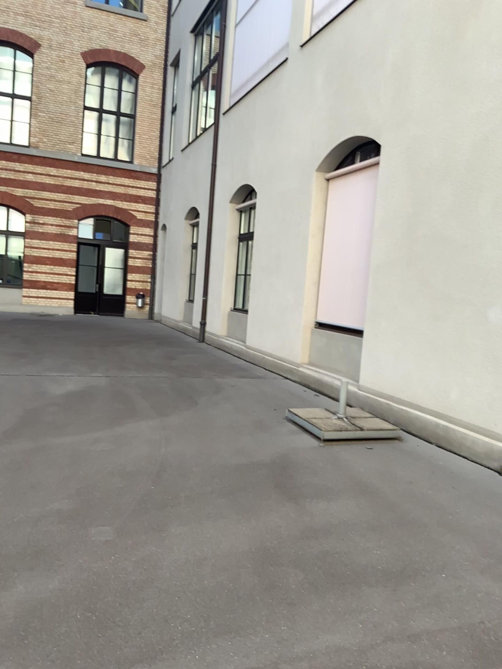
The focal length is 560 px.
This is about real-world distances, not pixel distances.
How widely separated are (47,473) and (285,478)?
1707 mm

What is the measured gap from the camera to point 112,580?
2.63 m

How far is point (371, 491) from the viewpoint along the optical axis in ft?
13.2

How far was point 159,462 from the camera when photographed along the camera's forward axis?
433 centimetres

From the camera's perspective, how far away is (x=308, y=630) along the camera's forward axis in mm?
2346

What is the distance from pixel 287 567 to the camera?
285 centimetres

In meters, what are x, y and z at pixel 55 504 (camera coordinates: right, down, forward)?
(-1.22, 1.06, 3.47)

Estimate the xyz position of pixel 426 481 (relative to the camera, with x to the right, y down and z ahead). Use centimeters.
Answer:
(134, 114, 432)

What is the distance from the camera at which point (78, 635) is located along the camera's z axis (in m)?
2.23

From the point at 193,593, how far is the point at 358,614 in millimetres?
741

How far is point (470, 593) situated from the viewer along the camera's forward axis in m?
2.72

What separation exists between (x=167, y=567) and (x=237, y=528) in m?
0.61

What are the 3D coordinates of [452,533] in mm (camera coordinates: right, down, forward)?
(1210, 1213, 3393)

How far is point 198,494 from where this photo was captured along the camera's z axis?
3.76 m

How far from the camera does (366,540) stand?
3.21 m
